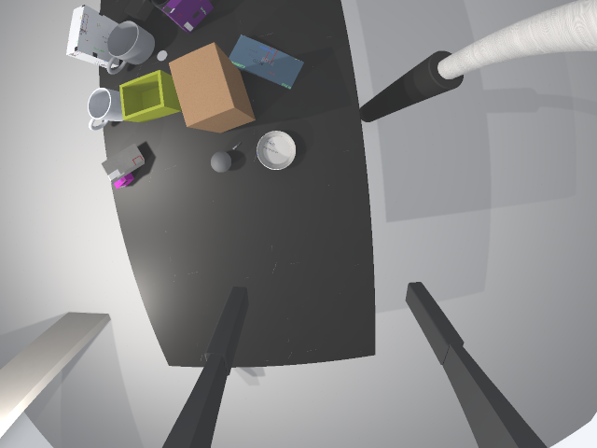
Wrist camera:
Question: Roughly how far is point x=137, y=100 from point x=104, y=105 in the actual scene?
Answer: 96 mm

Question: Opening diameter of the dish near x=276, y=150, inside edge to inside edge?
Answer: 75 mm

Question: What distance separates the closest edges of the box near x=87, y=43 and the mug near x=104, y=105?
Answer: 72 mm

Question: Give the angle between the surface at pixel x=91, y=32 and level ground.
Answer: 90°

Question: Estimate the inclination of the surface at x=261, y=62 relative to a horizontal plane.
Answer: 10°

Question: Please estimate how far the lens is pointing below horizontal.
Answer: 76°

